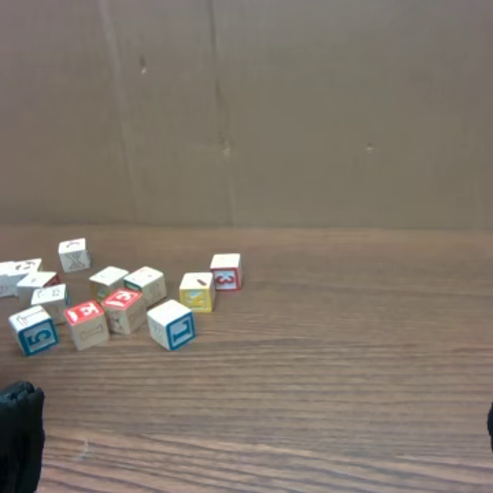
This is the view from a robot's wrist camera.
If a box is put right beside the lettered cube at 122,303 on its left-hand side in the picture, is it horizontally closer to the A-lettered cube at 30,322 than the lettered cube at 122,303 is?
yes
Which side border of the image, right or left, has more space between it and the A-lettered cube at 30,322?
right
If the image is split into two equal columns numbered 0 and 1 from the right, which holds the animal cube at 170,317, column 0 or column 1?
column 1
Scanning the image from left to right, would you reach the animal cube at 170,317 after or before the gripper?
before
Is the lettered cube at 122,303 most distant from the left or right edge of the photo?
right
